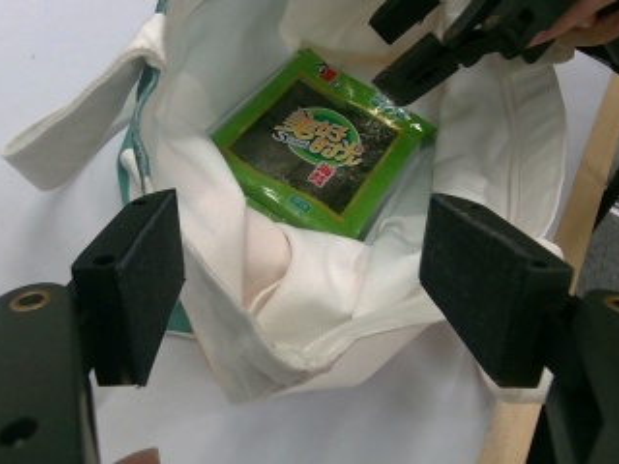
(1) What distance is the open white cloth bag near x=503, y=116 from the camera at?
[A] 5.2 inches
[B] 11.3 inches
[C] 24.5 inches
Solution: B
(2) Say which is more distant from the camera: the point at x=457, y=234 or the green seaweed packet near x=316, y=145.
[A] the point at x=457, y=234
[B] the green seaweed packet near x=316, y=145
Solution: B
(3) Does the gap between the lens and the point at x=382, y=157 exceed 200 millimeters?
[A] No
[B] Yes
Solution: B
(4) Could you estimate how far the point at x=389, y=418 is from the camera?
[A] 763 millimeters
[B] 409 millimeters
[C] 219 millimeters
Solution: C
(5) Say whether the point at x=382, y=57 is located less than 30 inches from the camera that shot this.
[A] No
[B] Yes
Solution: B
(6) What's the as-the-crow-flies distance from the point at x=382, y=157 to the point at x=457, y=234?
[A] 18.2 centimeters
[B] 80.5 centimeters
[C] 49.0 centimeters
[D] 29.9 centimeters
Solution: A
